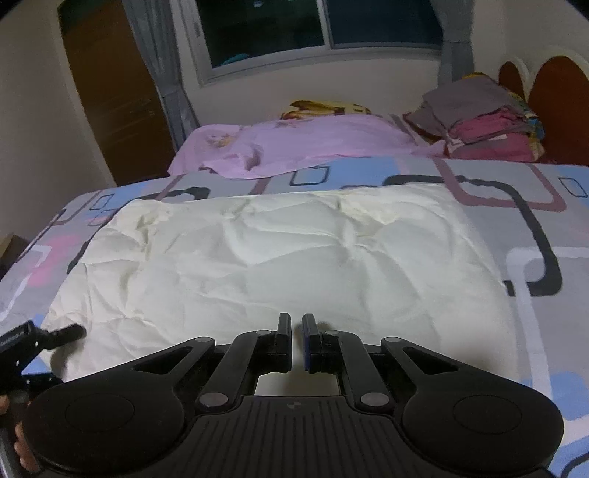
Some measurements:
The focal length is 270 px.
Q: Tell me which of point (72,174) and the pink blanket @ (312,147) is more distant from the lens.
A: Point (72,174)
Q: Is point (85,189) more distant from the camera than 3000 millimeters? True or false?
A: False
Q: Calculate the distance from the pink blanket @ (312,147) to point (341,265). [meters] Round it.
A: About 0.51 meters
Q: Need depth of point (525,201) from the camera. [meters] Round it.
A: About 0.32 meters
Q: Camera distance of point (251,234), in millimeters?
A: About 251 millimeters
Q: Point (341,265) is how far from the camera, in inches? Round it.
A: About 8 inches
